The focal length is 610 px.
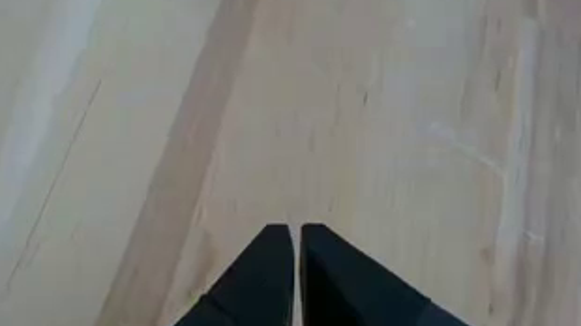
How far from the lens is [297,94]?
0.582 ft

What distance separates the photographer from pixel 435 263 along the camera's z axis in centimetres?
17.5

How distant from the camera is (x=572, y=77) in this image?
210mm

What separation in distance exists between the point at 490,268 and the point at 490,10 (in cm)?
8.8

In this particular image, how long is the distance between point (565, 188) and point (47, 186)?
0.504ft

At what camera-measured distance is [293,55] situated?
0.181 m

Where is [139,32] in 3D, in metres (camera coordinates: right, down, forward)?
(-0.043, -0.037, 0.169)

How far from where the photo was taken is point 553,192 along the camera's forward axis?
0.194m

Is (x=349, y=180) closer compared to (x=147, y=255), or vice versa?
(x=147, y=255)

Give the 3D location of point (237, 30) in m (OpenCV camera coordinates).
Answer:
(-0.016, -0.039, 0.178)

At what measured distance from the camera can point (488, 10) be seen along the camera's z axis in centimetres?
20.9

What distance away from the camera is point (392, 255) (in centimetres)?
17.1

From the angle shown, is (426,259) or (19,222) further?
(426,259)

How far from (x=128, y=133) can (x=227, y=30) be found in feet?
0.143

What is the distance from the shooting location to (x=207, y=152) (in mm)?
164

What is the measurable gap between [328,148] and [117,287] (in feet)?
0.229

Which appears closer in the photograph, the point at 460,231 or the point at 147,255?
the point at 147,255

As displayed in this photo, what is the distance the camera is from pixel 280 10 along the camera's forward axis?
185 millimetres

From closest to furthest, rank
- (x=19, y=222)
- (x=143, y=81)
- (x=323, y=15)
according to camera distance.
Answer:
(x=19, y=222), (x=143, y=81), (x=323, y=15)

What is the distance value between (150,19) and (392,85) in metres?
0.075

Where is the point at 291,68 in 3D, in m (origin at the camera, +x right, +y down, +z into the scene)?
(0.000, -0.028, 0.180)

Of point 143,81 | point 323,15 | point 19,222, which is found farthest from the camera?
point 323,15

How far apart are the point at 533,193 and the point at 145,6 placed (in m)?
0.130
